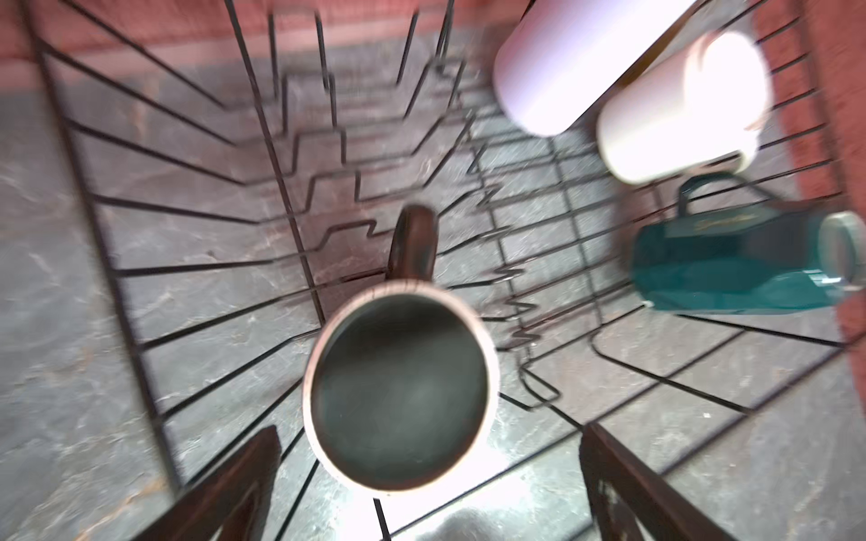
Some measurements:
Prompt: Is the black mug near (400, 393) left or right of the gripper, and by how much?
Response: 0.011 m left

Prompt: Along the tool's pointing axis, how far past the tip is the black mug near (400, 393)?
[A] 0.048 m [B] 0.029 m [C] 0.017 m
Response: B

